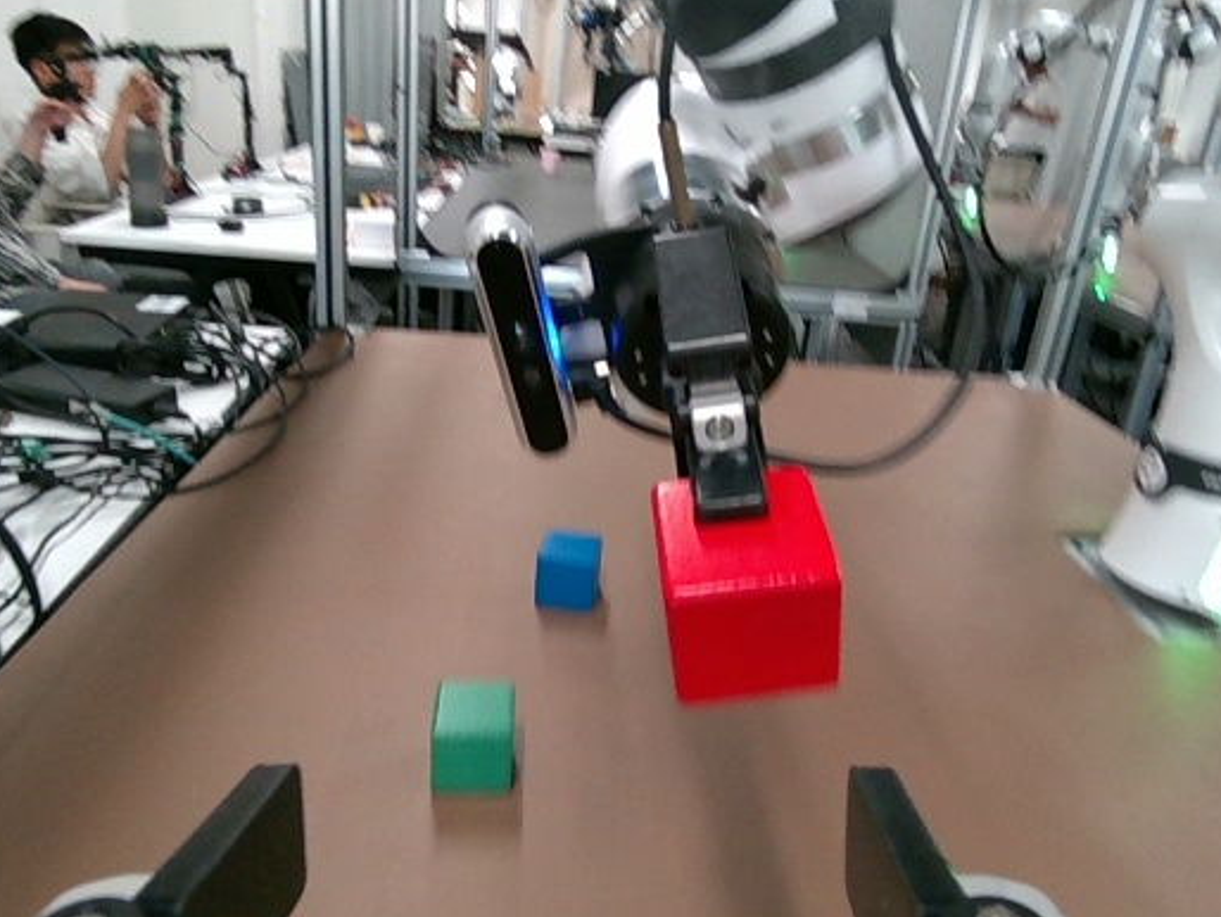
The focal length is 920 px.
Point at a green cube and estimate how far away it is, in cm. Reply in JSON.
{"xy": [469, 747], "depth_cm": 57.5}
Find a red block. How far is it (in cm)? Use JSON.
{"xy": [749, 583], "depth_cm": 31.9}
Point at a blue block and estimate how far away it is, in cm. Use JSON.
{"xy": [568, 564], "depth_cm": 78.5}
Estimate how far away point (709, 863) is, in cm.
55.5
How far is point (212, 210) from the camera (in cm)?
231.7
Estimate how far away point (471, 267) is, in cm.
36.7
